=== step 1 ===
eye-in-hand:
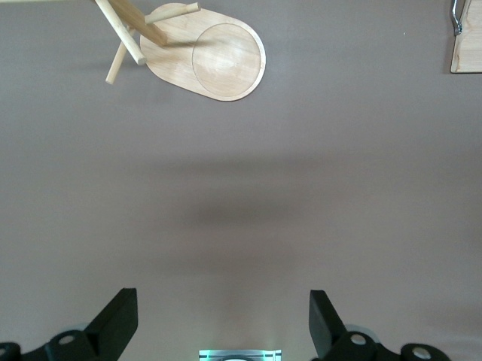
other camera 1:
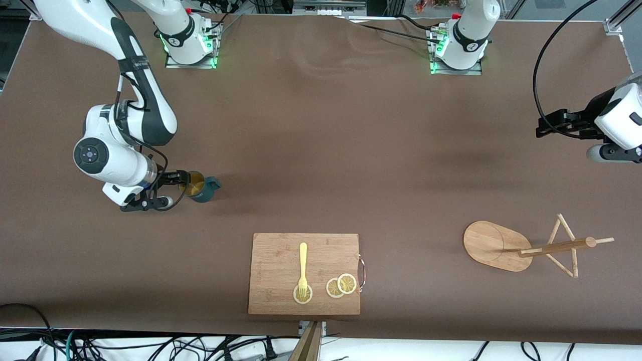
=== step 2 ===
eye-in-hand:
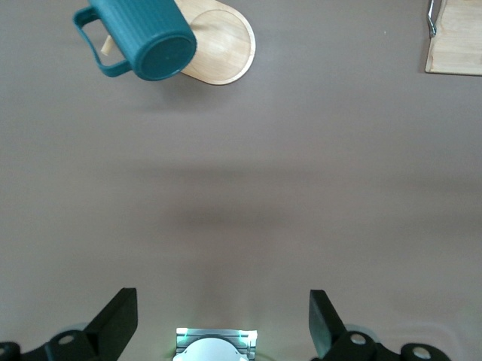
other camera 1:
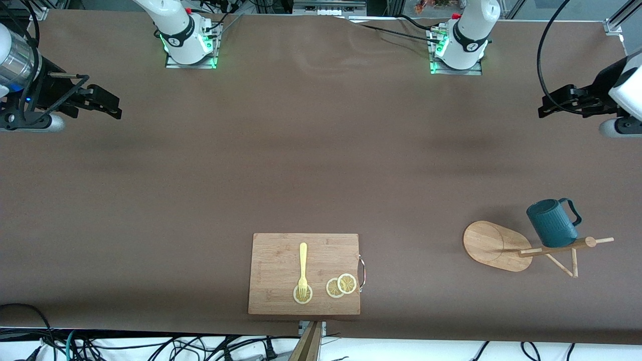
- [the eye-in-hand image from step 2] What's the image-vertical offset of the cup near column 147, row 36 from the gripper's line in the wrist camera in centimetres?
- up by 19.1 centimetres
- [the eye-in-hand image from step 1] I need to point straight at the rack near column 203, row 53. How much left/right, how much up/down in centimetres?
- left by 5.8 centimetres / up by 25.6 centimetres
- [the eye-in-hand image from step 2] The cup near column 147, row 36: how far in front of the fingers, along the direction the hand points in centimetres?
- 12.6 centimetres
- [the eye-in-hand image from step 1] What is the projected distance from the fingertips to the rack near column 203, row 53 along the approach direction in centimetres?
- 35.8 centimetres
